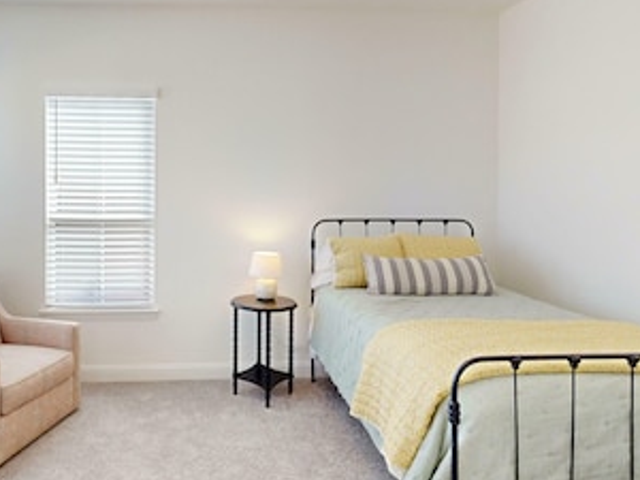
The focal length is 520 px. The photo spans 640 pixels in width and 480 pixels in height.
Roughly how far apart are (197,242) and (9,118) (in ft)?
5.43

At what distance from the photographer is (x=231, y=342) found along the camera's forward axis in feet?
12.8

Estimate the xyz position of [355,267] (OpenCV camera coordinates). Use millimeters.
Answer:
(191, 175, 3611)

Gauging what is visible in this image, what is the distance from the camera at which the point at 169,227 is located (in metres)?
3.71

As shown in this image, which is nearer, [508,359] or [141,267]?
[508,359]

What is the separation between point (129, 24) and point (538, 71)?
2917 millimetres

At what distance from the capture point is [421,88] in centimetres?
416

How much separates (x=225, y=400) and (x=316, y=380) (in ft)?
2.51

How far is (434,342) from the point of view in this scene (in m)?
2.34

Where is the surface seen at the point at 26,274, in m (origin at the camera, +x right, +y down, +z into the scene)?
(-2.16, 0.26, 3.46)

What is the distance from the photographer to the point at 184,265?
377cm

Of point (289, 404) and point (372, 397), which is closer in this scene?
point (372, 397)

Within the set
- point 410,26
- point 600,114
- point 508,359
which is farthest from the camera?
point 410,26

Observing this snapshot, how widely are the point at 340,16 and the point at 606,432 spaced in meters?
3.11

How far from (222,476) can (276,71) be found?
274 cm

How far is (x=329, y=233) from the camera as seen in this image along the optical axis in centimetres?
406

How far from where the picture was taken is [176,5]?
11.6ft

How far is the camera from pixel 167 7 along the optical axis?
11.6 feet

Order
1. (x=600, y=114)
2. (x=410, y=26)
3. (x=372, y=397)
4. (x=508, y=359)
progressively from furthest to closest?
(x=410, y=26)
(x=600, y=114)
(x=372, y=397)
(x=508, y=359)

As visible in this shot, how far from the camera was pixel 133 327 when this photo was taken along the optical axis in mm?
3693

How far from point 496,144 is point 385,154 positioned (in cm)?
90

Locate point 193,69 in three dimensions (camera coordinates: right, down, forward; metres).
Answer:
(-0.95, -1.27, 3.65)
